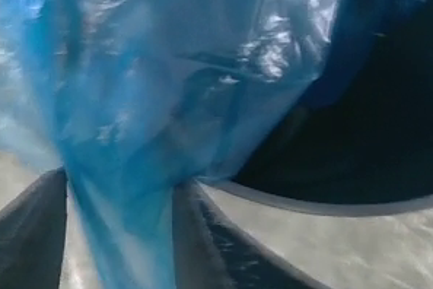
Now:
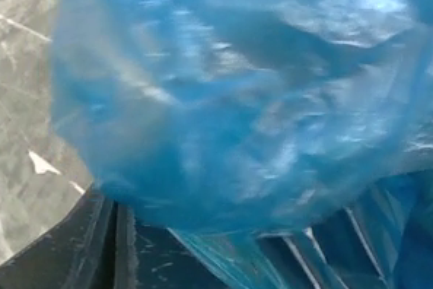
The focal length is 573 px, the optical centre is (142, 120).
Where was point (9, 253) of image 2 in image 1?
out of view
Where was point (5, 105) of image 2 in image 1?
out of view
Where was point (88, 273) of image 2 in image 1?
on the gripper
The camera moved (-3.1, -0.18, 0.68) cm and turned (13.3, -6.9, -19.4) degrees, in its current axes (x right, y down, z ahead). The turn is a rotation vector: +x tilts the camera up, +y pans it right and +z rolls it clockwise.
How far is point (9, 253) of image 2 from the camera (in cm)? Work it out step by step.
Same point in image 1: out of view, so can't triangulate
Depth ≈ 37.7 cm
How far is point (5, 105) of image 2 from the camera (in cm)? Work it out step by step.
Same point in image 1: out of view, so can't triangulate
Depth ≈ 41.3 cm
